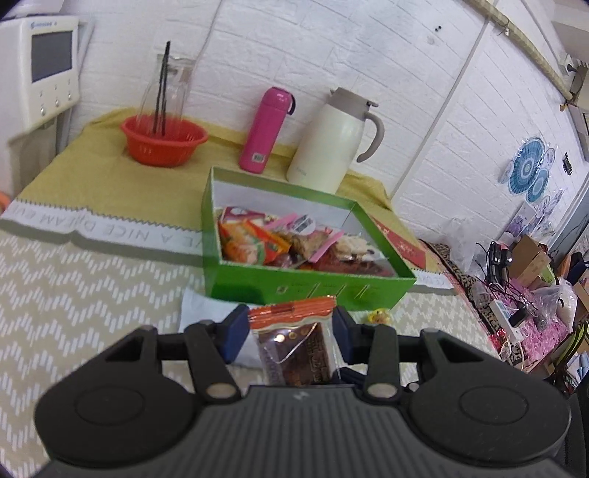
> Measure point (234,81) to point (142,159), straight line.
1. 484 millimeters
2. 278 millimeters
2
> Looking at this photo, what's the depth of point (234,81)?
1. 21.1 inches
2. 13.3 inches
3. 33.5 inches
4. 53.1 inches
1
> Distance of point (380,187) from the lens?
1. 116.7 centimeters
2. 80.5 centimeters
2
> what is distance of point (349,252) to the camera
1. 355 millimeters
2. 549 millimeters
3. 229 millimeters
1
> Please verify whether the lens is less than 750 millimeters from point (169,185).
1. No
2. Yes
2
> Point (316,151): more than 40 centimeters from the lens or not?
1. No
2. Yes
2
